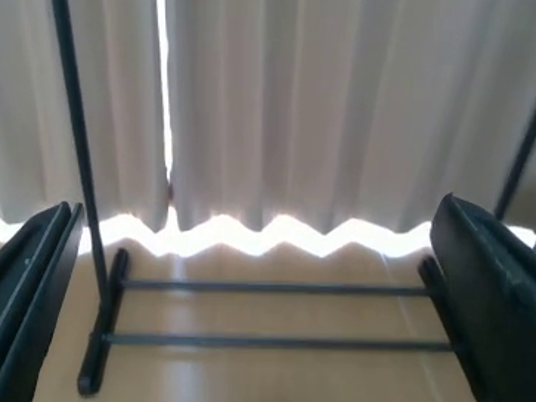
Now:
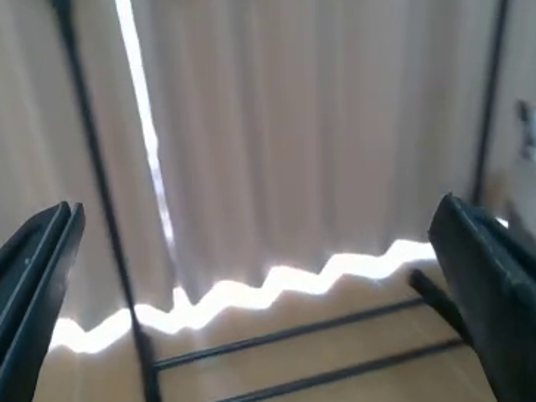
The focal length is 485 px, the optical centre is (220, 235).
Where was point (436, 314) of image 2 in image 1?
[433, 309]
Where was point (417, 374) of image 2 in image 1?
[384, 367]
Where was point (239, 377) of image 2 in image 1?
[201, 317]
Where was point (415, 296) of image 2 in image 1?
[419, 284]
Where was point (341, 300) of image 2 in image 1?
[339, 269]
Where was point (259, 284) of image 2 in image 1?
[258, 228]
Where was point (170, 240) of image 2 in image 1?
[169, 161]
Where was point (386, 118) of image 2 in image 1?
[441, 77]
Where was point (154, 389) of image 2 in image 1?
[111, 305]
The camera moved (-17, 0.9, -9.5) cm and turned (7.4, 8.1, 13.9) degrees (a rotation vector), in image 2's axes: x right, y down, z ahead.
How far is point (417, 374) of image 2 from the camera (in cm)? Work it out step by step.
Same point in image 1: (384, 367)
Lens distortion: small
With the camera's turn undone = (384, 367) rotated by (-7.4, -8.1, -13.9) degrees = (350, 394)
Disparity in x = 350 - 417 = -67 px
Pixels from centre = 350 - 220 = 130 px
Depth = (focal length * move right - pixels from centre * move ahead) / disparity = (485 * (-17) - 130 * (-9.5)) / (-67) = (-8245 - (-1235)) / (-67) = -7010 / (-67) = 104.6 cm
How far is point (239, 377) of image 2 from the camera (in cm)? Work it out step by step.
Same point in image 1: (201, 317)
Lens distortion: small
With the camera's turn undone = (201, 317) rotated by (-7.4, -8.1, -13.9) degrees = (160, 395)
Disparity in x = 160 - 239 = -79 px
Pixels from centre = 160 - 220 = -60 px
Depth = (focal length * move right - pixels from centre * move ahead) / disparity = (485 * (-17) - (-60) * (-9.5)) / (-79) = (-8245 - 570) / (-79) = -8815 / (-79) = 111.6 cm
